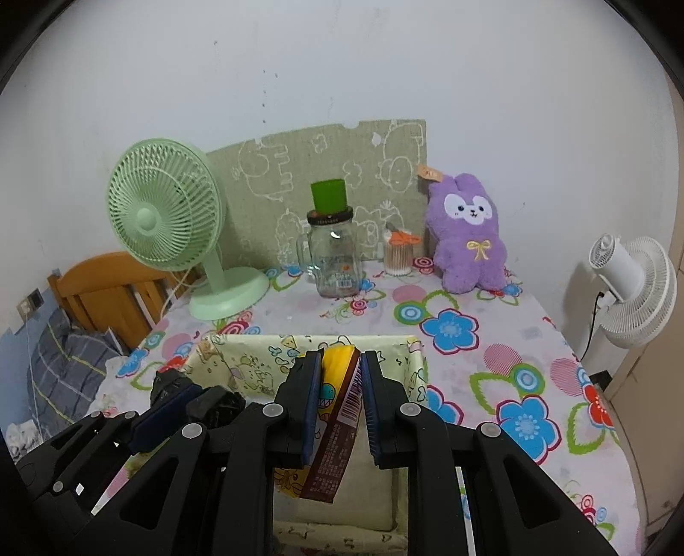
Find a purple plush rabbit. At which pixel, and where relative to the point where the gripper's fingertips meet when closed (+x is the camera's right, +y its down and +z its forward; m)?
[468,240], offset (0.204, -0.121, 0.249)

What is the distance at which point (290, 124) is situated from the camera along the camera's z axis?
41.6 cm

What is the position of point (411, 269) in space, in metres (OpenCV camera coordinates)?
(0.135, -0.044, 0.487)

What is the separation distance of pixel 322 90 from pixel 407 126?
0.171 m

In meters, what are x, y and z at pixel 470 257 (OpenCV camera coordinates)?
(0.206, -0.056, 0.377)

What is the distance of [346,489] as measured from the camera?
15.5 cm

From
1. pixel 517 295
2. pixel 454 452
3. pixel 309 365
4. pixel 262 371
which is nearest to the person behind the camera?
pixel 454 452

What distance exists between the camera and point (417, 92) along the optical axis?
36.4 centimetres

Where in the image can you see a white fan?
(633, 287)

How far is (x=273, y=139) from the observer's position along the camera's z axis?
0.432 meters

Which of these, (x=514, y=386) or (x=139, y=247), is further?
(x=139, y=247)

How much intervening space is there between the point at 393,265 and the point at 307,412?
0.416 metres

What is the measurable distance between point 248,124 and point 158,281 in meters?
0.479

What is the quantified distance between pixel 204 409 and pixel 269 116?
1.640 feet

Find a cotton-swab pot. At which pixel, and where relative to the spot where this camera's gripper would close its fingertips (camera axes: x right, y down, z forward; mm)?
(400, 252), offset (105, -107, 323)

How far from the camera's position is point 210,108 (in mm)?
391

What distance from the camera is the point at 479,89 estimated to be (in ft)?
1.109

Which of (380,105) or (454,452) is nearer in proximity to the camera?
(454,452)

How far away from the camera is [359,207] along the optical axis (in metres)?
0.497

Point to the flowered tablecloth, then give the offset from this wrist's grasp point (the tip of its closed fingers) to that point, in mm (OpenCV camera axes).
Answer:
(492, 342), offset (197, 28, 169)

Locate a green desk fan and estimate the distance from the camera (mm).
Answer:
[171, 231], 303 mm

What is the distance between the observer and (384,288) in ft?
1.459
